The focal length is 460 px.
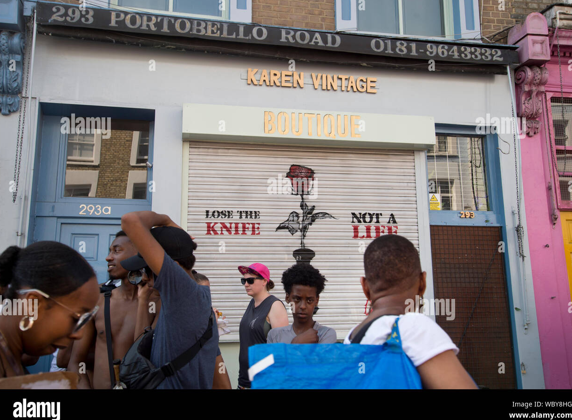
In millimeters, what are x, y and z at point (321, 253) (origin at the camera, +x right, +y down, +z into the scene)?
(582, 710, 7475)

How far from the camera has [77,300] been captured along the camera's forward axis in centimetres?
193

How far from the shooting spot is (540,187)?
7.95 metres

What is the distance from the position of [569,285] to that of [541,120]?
2934 millimetres

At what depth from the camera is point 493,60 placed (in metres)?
7.93

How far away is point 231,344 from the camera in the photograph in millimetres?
6802

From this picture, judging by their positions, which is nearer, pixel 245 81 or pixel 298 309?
pixel 298 309

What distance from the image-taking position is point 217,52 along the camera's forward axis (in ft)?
24.2

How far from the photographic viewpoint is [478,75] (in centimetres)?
825

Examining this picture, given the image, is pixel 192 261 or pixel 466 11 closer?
pixel 192 261

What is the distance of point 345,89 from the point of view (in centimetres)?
781

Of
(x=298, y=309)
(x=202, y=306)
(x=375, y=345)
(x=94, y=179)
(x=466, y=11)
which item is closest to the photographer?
(x=375, y=345)

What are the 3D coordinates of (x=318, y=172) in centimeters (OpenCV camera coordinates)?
(55, -62, 773)

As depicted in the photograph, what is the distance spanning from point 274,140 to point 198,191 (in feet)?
4.83

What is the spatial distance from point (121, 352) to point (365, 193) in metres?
5.23

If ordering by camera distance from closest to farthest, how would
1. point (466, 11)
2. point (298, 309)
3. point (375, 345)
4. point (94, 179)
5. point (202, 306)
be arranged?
point (375, 345)
point (202, 306)
point (298, 309)
point (94, 179)
point (466, 11)

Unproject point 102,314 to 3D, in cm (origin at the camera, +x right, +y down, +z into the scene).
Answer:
(-144, 82, 364)

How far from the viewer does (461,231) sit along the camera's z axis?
7880mm

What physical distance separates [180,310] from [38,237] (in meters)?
5.11

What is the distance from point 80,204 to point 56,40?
2.47 meters

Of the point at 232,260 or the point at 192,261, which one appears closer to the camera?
the point at 192,261

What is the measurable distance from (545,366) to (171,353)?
279 inches

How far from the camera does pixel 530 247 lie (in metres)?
7.75
